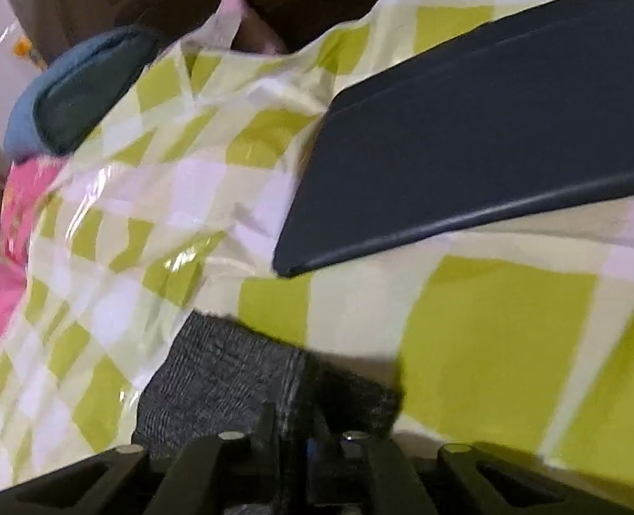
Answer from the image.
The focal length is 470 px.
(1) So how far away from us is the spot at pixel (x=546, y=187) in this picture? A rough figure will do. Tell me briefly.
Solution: I'd estimate 14 cm.
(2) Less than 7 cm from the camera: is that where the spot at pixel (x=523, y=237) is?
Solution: No
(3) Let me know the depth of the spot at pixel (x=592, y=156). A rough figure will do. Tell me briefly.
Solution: The spot at pixel (x=592, y=156) sits about 14 cm away.
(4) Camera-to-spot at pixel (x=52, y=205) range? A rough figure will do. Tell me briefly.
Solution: It's roughly 51 cm from the lens.
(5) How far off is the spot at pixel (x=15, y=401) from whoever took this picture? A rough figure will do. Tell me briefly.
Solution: Somewhere near 41 cm.
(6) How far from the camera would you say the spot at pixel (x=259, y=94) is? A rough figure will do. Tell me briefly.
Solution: Estimated at 36 cm.
